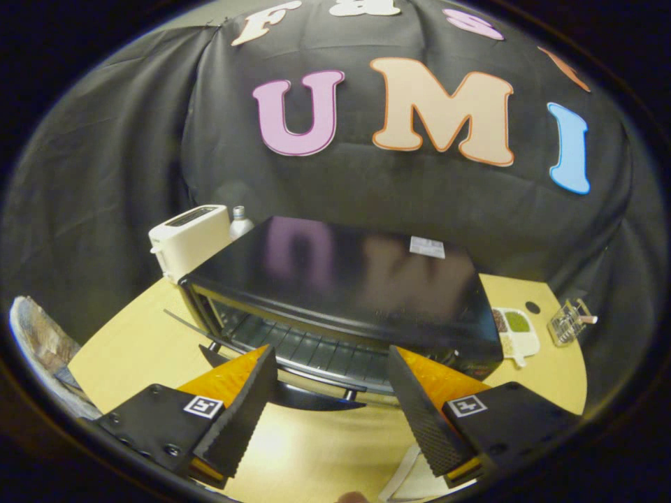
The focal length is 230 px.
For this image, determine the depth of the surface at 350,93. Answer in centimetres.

Approximately 44.9 cm.

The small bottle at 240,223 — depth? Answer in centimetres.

It's roughly 46.8 cm from the lens.

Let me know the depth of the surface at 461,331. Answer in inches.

Looks like 6.4 in.

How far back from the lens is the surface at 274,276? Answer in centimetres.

Somewhere near 23.3 cm.

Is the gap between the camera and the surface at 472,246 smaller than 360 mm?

no

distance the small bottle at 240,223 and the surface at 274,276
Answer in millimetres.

Around 293 mm.

